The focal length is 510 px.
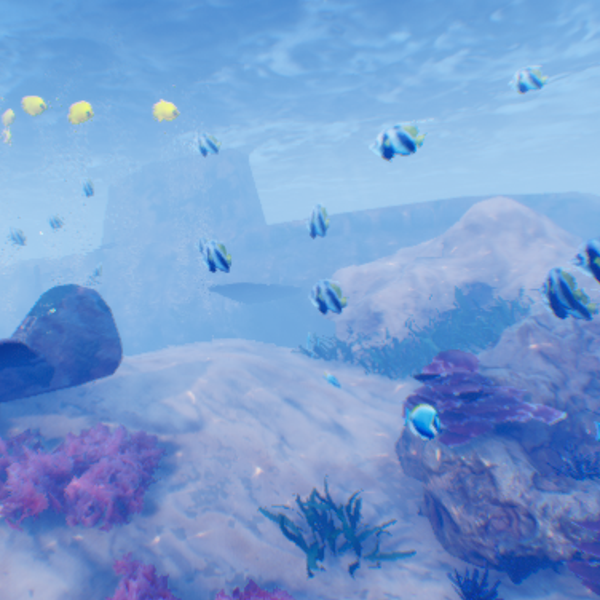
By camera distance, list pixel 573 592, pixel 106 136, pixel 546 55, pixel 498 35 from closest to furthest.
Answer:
pixel 573 592, pixel 498 35, pixel 546 55, pixel 106 136

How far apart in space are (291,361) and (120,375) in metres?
4.54

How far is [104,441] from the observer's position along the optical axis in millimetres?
8567

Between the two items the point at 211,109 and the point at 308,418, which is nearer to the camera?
the point at 308,418

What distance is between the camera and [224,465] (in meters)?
9.26

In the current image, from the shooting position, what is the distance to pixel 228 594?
6.49m

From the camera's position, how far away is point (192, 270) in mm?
25410

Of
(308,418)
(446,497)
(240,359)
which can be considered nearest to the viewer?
(446,497)

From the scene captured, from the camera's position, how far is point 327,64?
2164 cm

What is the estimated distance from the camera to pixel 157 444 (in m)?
9.27

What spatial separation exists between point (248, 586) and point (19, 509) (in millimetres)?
3458

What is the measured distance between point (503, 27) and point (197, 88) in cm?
1261

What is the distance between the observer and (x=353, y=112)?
1155 inches

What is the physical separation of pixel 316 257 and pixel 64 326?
16138 millimetres

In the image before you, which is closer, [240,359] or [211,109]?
[240,359]

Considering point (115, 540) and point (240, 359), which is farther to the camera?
point (240, 359)

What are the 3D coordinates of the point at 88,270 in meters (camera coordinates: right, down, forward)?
(-11.84, -1.67, 27.10)

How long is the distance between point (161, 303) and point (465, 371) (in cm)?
1959

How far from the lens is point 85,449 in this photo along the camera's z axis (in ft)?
27.5

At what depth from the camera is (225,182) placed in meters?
27.5

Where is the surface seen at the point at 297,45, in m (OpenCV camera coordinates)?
(-0.18, -9.77, 19.31)

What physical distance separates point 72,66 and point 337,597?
64.3ft

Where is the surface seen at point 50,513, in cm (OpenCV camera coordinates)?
(-381, 322, 745)
